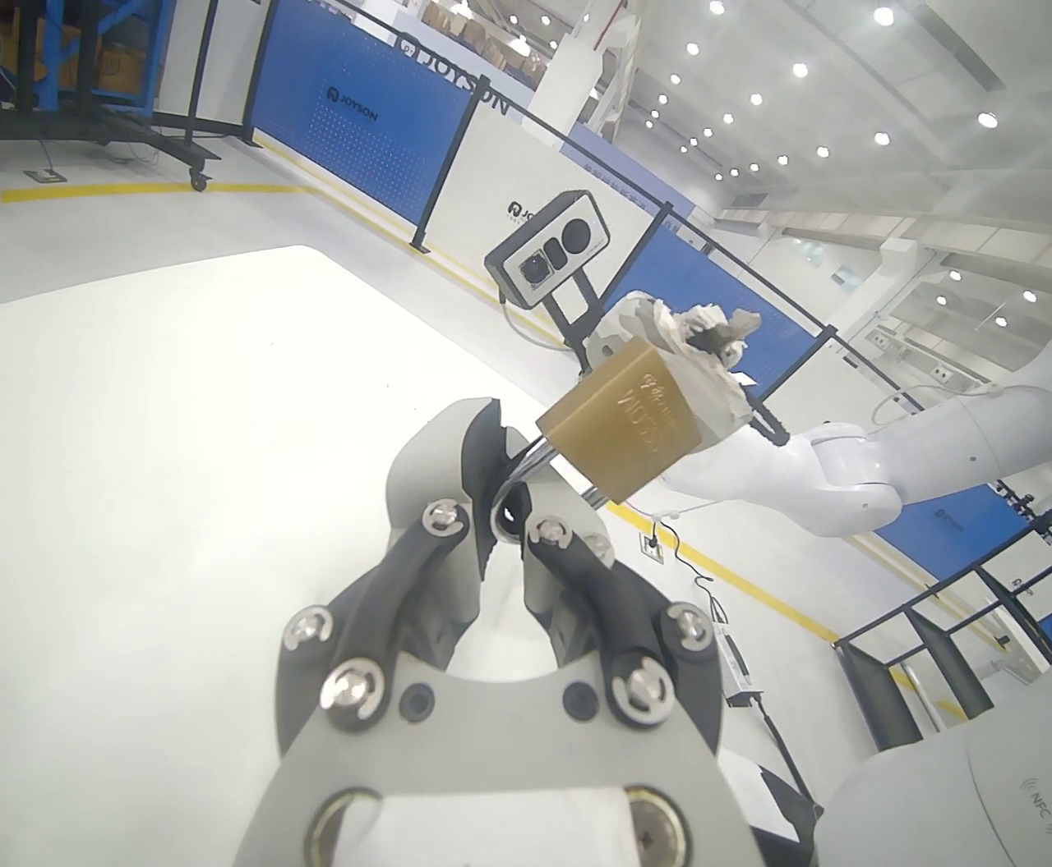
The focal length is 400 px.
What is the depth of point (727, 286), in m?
2.68
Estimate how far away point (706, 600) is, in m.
1.62
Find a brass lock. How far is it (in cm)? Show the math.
Position in the image: (622, 425)
Edge pixels: (575, 466), (676, 384)
Size in pixels = √((676 − 575)² + (466 − 384)²) = 130 px
Real size ≈ 3.9 cm
Depth = focal length × real size / size in pixels = 400 × 3.9 / 130 = 12.0 cm
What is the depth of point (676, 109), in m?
5.20
